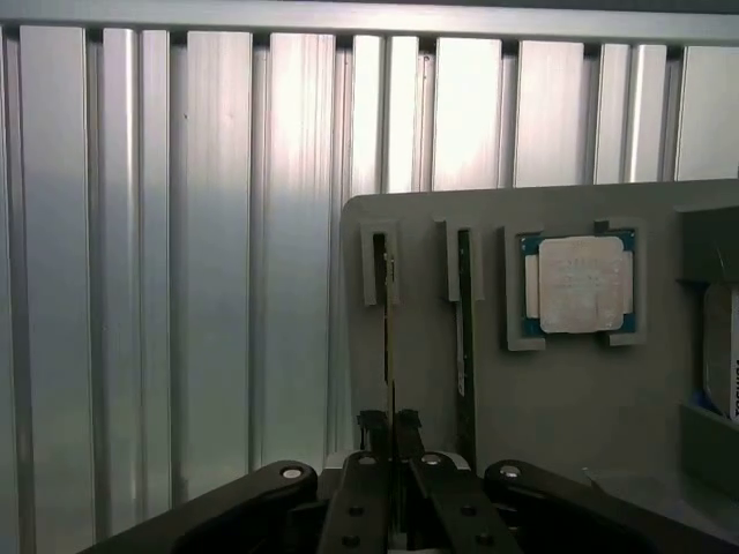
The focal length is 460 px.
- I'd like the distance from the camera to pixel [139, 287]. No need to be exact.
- 22 centimeters
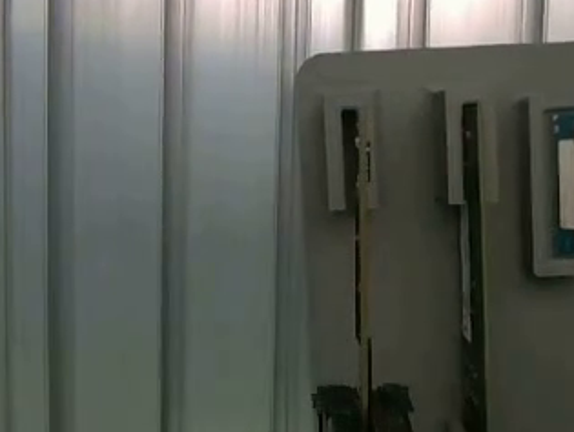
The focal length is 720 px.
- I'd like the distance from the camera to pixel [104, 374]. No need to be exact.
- 26 centimeters
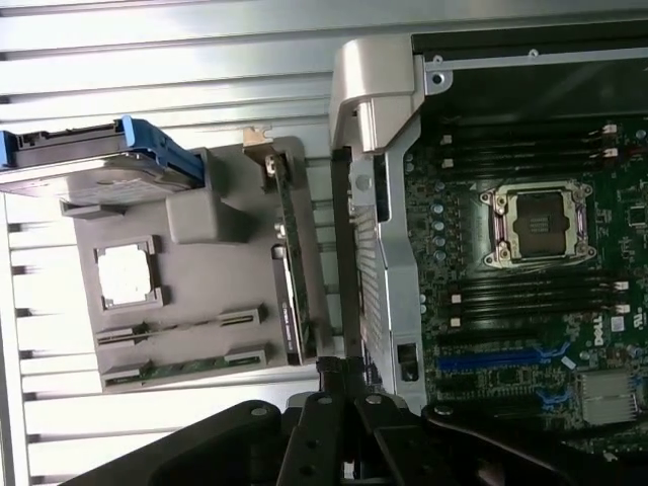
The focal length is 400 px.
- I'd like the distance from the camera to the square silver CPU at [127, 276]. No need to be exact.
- 35 centimeters
